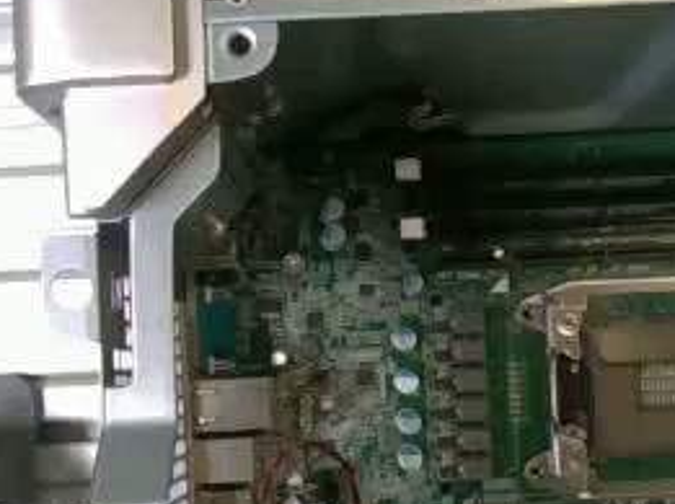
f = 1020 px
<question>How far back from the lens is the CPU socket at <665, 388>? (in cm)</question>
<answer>35.7 cm.</answer>
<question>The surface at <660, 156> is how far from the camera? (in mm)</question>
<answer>368 mm.</answer>
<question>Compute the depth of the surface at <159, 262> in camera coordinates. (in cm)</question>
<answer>23.0 cm.</answer>
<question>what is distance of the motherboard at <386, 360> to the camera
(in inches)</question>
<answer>14.2 in.</answer>
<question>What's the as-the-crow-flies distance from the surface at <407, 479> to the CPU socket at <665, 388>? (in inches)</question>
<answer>3.8 in.</answer>
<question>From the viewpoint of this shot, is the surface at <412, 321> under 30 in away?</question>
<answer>Yep.</answer>
